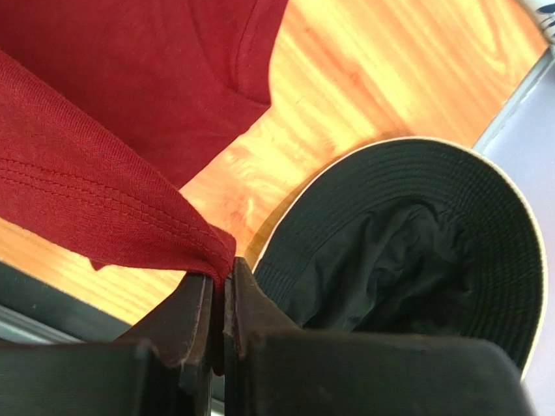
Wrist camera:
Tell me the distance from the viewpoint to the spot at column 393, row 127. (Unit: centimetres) 37.4
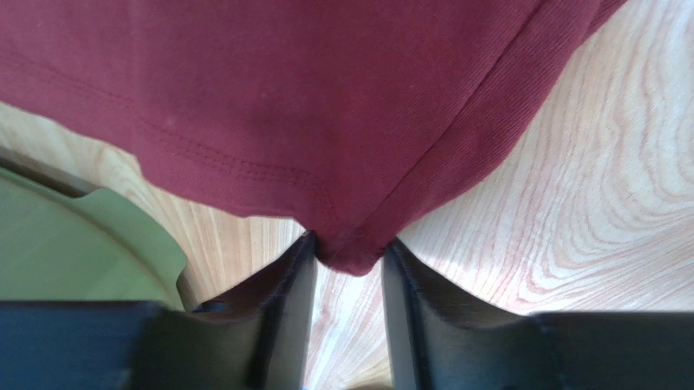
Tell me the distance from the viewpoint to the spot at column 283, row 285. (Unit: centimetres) 8.9
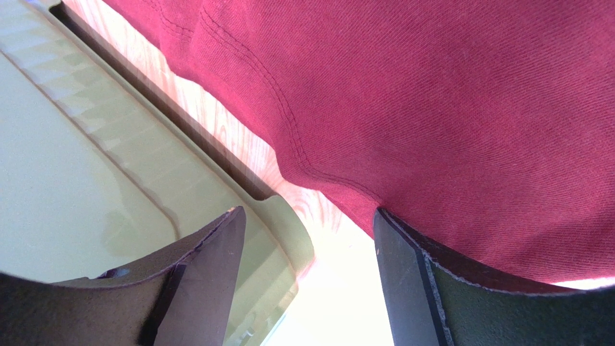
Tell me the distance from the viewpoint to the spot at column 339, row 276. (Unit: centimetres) 22.9
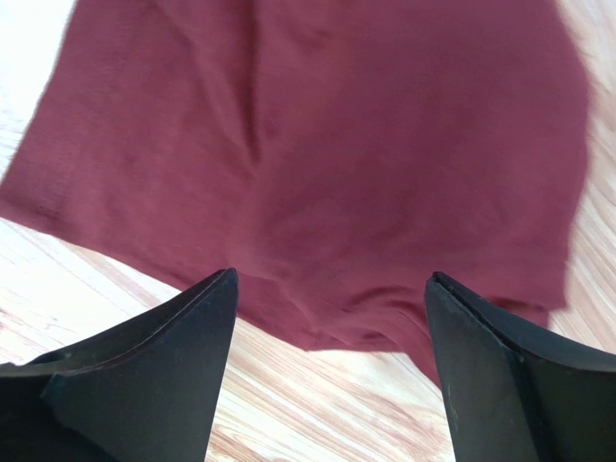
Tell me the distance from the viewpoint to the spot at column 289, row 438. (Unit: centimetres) 29.1
